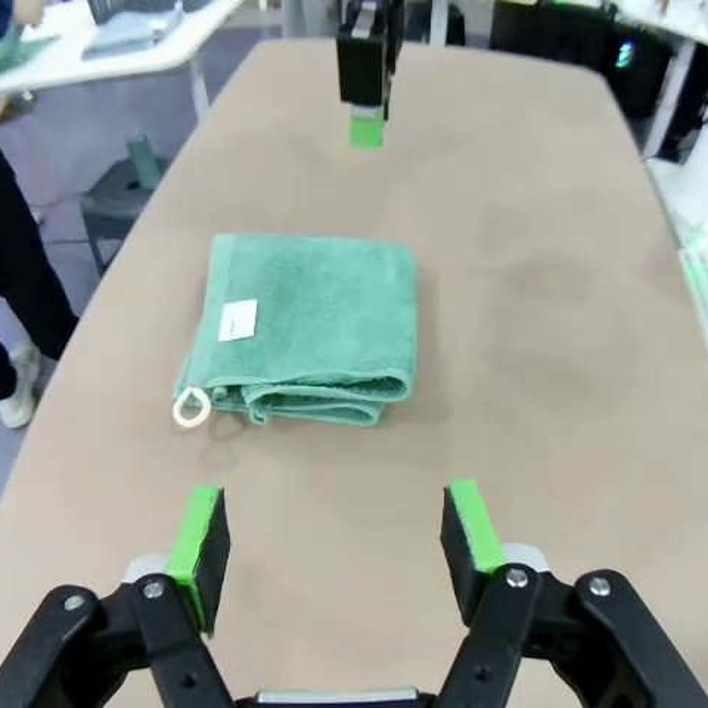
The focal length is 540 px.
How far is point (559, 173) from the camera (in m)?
0.573
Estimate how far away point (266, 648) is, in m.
0.311
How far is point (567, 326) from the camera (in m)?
0.445
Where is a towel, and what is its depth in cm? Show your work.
Pixel: (309, 332)
Opposite edges: (196, 330), (416, 330)
Span in the image = 416 - 196 = 220 px
Actual span ≈ 17.6 cm
Distance from the camera = focal length * actual span / span in the image = 540 * 17.6 / 220 = 43.2 cm
